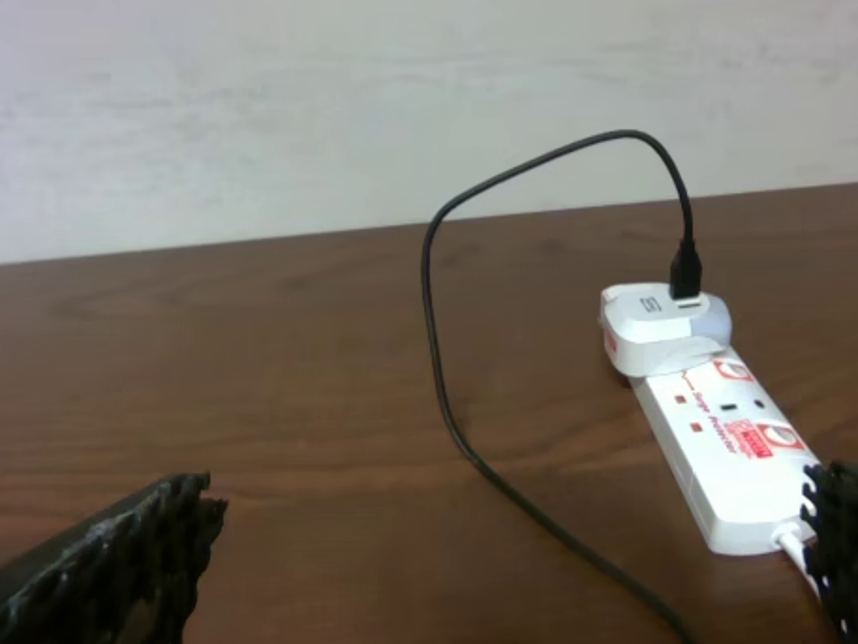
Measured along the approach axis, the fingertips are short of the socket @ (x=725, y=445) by 167 millimeters.
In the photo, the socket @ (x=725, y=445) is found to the right of the gripper.
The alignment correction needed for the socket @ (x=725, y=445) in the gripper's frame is 110 millimeters to the right and 113 millimeters down.
